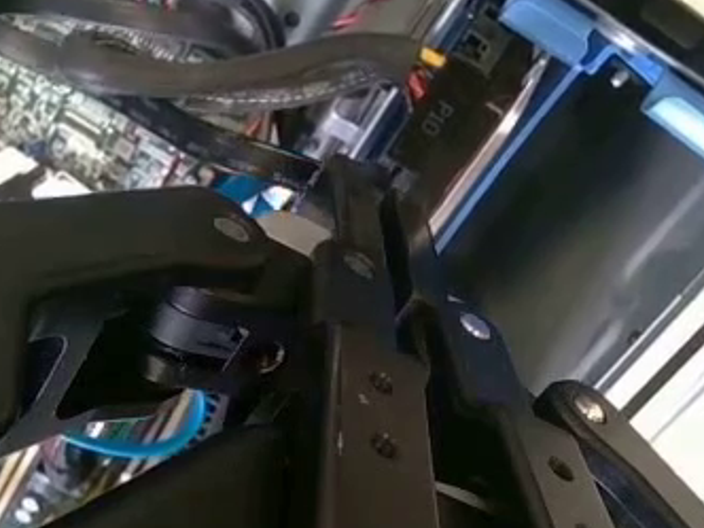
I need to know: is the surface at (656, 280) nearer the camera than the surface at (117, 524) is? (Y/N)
N

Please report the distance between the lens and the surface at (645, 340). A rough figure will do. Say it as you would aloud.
seventeen centimetres

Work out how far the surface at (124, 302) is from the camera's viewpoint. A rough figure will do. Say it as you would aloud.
ten centimetres

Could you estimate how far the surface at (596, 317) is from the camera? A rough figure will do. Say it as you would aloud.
twenty centimetres

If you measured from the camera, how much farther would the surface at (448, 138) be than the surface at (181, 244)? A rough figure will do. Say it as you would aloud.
six centimetres

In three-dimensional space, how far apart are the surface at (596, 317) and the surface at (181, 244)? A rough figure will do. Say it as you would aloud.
thirteen centimetres

